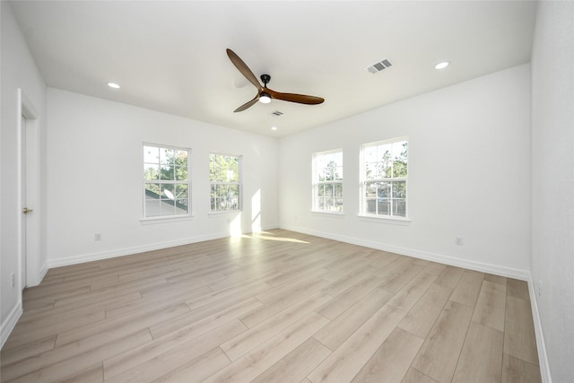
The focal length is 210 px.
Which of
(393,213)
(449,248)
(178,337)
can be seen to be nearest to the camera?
(178,337)

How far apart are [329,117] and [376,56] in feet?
6.72

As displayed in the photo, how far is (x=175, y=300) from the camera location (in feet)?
7.18

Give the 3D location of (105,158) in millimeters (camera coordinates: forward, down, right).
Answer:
(3572, -569, -3116)

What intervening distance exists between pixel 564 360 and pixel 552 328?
1.21 ft

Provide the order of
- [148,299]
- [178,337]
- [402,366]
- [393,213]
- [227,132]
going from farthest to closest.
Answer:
[227,132], [393,213], [148,299], [178,337], [402,366]

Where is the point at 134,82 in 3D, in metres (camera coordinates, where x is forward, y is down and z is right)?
(3.02, -1.57, -2.22)

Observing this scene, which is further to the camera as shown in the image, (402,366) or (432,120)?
(432,120)

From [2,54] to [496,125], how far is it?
17.2 feet

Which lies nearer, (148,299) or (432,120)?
(148,299)

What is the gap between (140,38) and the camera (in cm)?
215

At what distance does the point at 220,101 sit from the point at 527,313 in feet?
15.3

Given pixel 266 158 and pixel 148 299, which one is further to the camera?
pixel 266 158

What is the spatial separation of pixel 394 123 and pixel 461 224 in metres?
1.96

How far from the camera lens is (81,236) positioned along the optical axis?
11.0ft

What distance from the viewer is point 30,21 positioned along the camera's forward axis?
6.34ft

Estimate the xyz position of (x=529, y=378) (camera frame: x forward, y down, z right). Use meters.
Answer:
(1.28, 1.16, 1.50)

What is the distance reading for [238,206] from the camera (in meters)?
5.49

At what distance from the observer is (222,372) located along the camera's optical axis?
1.31 meters

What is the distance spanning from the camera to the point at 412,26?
6.59 feet

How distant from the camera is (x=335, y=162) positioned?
4938 mm

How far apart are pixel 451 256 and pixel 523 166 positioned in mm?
1478

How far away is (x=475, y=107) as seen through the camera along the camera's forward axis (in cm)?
294
